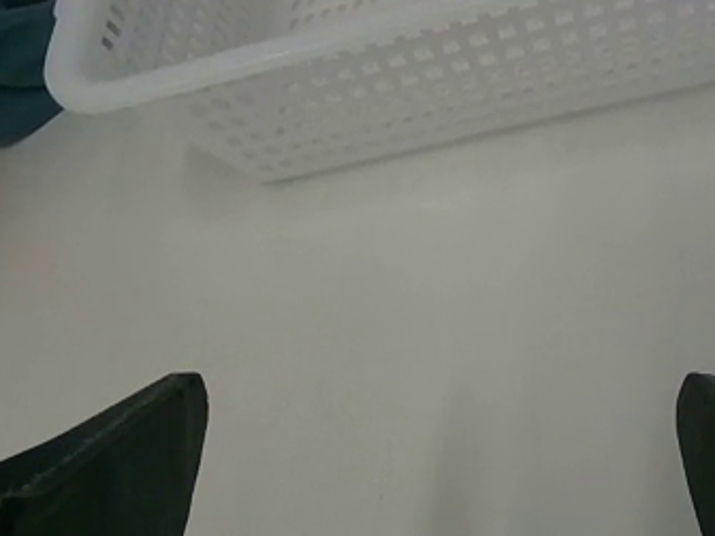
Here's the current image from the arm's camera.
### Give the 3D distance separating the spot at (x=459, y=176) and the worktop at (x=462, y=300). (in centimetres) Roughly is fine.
6

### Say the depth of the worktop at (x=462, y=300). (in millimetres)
331

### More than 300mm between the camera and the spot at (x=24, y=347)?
yes

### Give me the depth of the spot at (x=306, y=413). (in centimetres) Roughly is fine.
33

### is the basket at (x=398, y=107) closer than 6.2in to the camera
no

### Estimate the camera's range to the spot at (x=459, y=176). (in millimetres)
366

